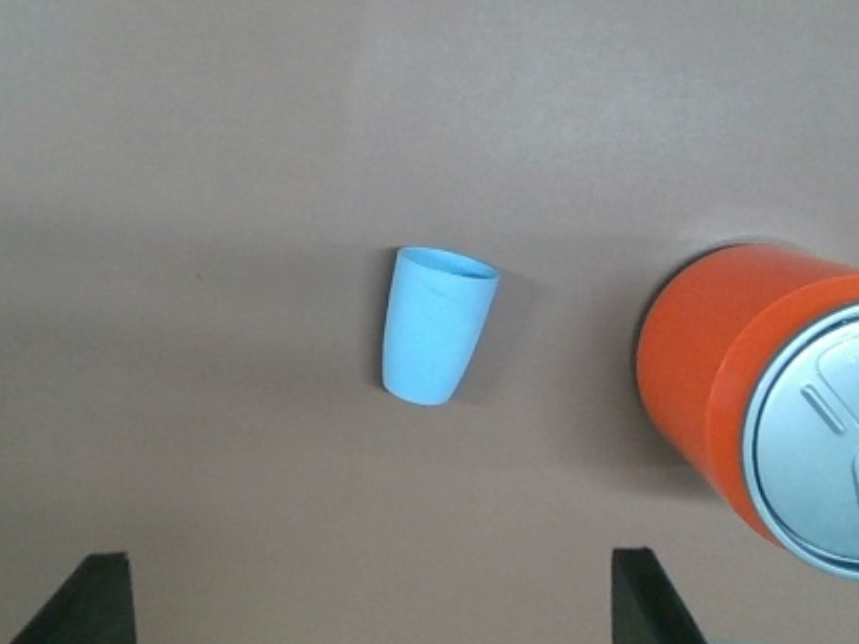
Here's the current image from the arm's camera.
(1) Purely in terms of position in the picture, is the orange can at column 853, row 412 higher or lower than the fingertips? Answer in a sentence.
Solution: The orange can at column 853, row 412 is higher in the picture.
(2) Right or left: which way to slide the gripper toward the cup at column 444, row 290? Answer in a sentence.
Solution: Horizontally, the cup at column 444, row 290 is offset from the gripper to the right.
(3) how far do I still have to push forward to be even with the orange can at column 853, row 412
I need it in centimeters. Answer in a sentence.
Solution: The fingertips would draw level with the orange can at column 853, row 412 after a forward move of 27.5 centimetres.
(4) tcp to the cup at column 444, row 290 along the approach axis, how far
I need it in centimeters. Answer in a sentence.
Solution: Depth-wise, along the approach, the cup at column 444, row 290 lies in front of the fingers by 41.8 centimetres.
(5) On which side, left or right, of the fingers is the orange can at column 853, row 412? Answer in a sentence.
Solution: To reach the orange can at column 853, row 412, the hand has to go right.
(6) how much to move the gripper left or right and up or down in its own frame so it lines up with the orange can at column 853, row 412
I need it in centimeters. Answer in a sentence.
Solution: Aligning the claw with the orange can at column 853, row 412 in the gripper frame takes 24.9 centimetres to the right and 5.3 centimetres down.
